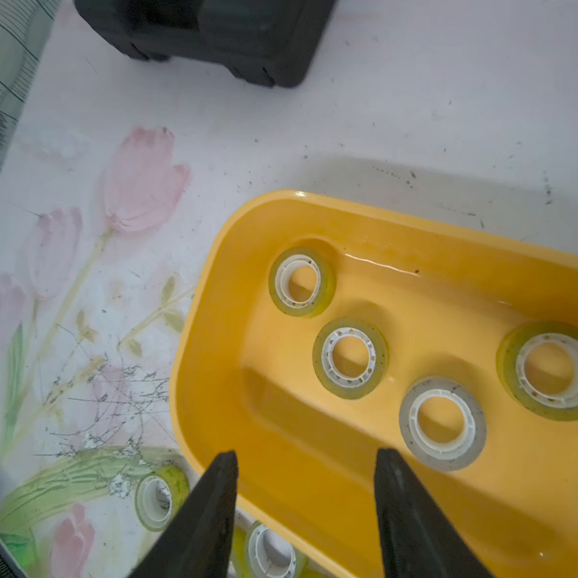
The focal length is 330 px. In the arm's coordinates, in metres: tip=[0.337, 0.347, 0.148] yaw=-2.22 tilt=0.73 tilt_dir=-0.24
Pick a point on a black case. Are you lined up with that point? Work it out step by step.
Black case: pixel (260, 37)
Going straight down, the gripper lands at: (369, 404)
Gap right in the image ≈ -0.060 m
Gap up in the image ≈ 0.234 m
Image right, in the arm's axes = (cos(yaw), sin(yaw)) = (cos(-2.22), sin(-2.22)) = (-0.605, -0.797)
Image up, in the arm's axes = (-sin(yaw), cos(yaw)) = (0.797, -0.605)
Move = gap right × image right + gap up × image up = -0.060 × (-0.605, -0.797) + 0.234 × (0.797, -0.605) = (0.223, -0.094) m
New position = tip + move = (0.337, 0.347) + (0.223, -0.094) = (0.560, 0.253) m
Distance to move = √(0.223² + (-0.094)²) = 0.242 m
Lined up (within 0.02 m)? 0.242 ≥ 0.02, so no
